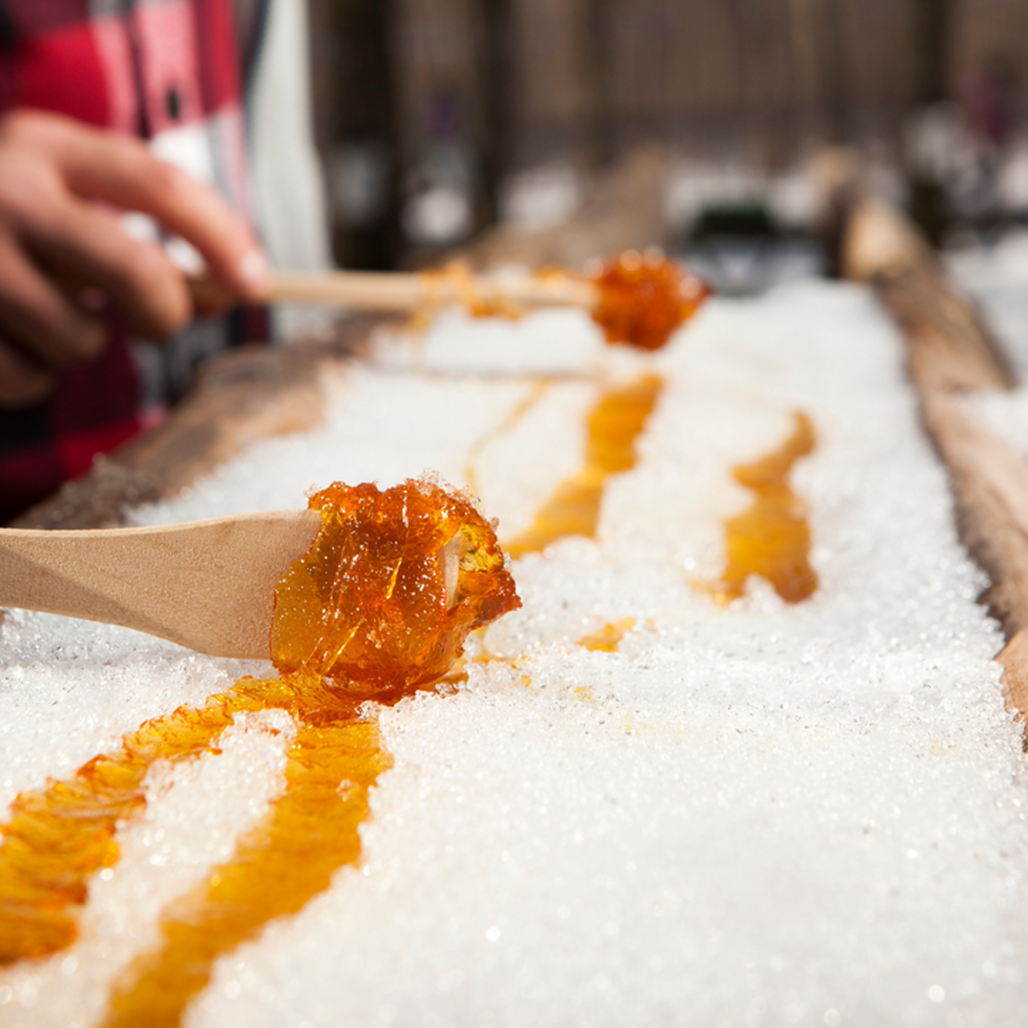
Set the gripper width for the poured syrup line near 771,526: how wide is it? 0.8 inches
So how long's the amber maple taffy near 617,284? 3.6 inches
What would you say the width of the amber maple taffy near 617,284 is? 1.0 inches
Distance from camera: which is greater, the wooden spoon near 400,289 or the poured syrup line near 771,526? the wooden spoon
